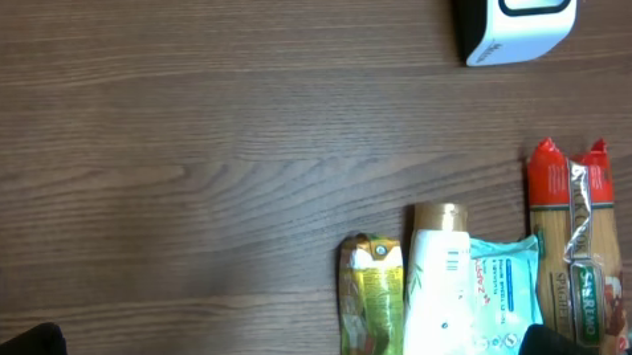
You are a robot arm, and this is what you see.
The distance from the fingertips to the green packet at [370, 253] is 27.7 cm.
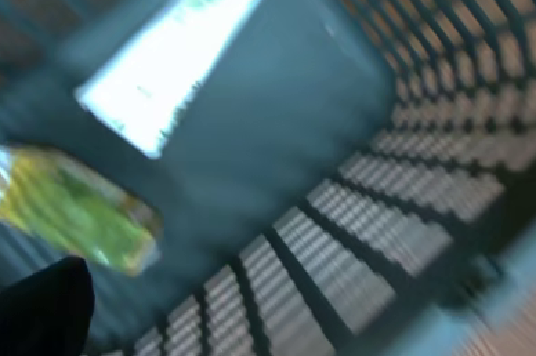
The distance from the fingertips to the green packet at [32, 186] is 29.8 cm.
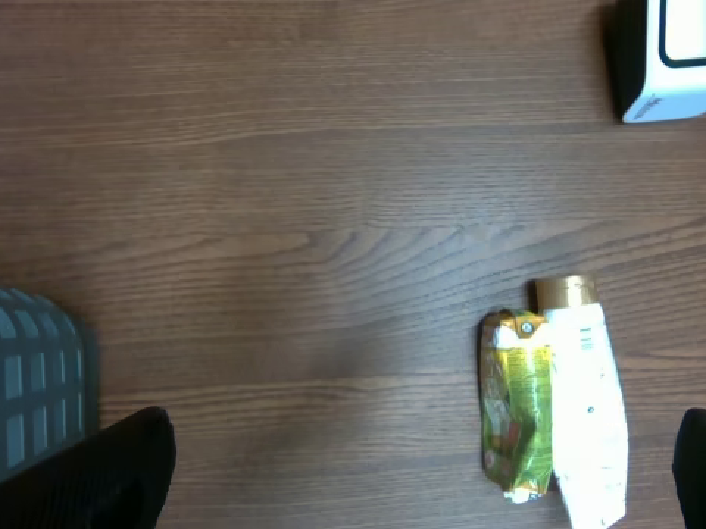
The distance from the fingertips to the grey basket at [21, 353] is 30.1 cm.
